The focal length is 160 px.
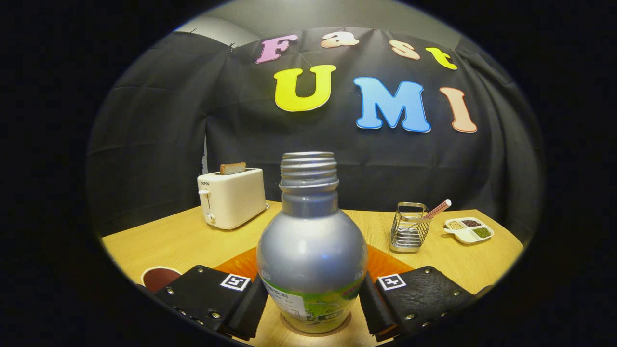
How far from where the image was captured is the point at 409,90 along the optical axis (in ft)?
1.65

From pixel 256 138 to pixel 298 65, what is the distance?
1.705ft

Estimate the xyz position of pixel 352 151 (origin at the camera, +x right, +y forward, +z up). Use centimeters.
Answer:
(16.4, 62.1, 13.4)

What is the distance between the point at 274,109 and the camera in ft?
2.28

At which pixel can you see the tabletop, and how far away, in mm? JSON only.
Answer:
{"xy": [193, 236], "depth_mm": 311}

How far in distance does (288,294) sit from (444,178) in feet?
2.46

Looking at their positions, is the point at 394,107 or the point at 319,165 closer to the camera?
the point at 319,165

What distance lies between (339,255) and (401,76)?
849 millimetres

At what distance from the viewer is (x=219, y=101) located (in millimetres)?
807

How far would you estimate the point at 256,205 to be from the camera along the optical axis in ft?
1.57

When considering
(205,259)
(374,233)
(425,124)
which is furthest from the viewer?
(425,124)

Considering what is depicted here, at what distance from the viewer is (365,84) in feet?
1.83

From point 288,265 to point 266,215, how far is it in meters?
0.45

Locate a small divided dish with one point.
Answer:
[468,229]

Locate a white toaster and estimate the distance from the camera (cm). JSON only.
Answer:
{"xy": [231, 197], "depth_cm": 37.5}

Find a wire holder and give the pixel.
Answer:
(409, 226)

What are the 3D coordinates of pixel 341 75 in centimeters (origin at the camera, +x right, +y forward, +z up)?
(13.5, 58.2, 56.1)

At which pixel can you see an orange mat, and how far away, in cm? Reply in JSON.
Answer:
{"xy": [385, 262], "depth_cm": 9.0}

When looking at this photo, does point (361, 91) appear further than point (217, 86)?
No

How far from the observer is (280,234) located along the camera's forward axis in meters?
0.08

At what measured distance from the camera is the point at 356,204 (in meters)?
0.65

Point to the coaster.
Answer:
[315,331]

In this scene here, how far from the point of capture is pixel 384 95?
0.54 metres
